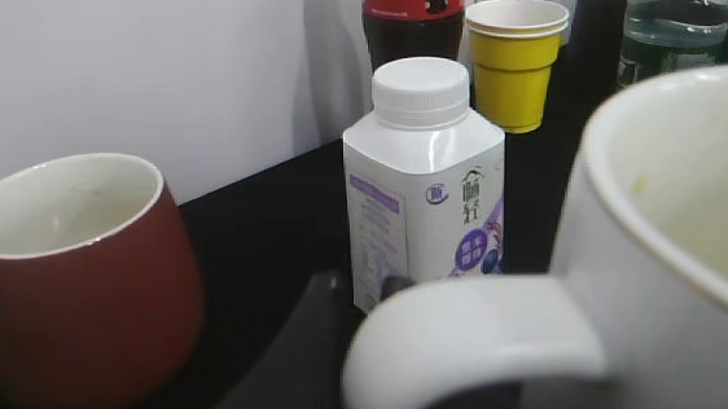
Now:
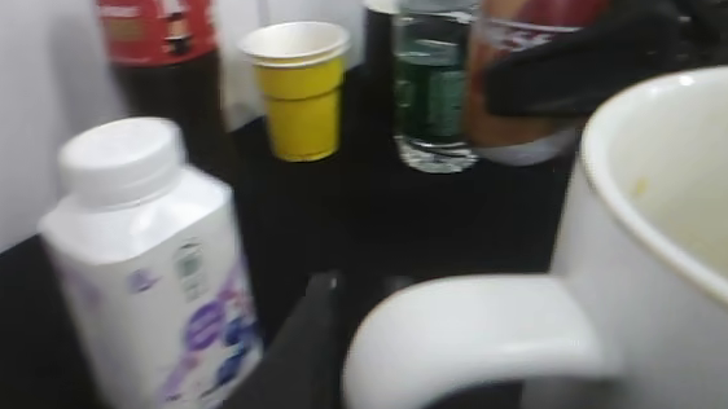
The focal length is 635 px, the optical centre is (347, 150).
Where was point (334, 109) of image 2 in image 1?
[546, 84]
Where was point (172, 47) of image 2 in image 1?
[429, 4]
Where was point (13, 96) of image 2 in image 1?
[272, 42]
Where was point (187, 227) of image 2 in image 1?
[475, 155]
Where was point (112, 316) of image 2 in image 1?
[403, 224]
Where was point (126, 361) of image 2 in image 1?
[406, 267]
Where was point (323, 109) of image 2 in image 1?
[536, 83]
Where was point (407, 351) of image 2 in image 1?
moved
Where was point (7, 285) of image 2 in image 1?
[255, 205]
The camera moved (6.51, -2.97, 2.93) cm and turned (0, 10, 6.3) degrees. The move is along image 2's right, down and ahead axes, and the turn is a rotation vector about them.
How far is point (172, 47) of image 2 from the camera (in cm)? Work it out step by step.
Same point in image 1: (429, 4)
Lens distortion: small
With the camera's turn undone = (429, 4) rotated by (0, -10, -6.3) degrees = (302, 3)
Parallax in x = 302 - 172 = 130 px
Pixels from centre = 302 - 347 = -45 px
Depth = (focal length * move right - pixels from centre * move ahead) / parallax = (635 * 6.51 - (-45) * 2.93) / 130 = (4133.85 - (-131.85)) / 130 = 4265.7 / 130 = 32.8 cm
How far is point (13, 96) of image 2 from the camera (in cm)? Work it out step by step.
Same point in image 1: (272, 42)
Lens distortion: small
With the camera's turn undone = (272, 42) rotated by (0, -10, -6.3) degrees = (144, 53)
Parallax in x = 144 - 13 = 131 px
Pixels from centre = 144 - 347 = -203 px
Depth = (focal length * move right - pixels from centre * move ahead) / parallax = (635 * 6.51 - (-203) * 2.93) / 131 = (4133.85 - (-594.79)) / 131 = 4728.64 / 131 = 36.1 cm
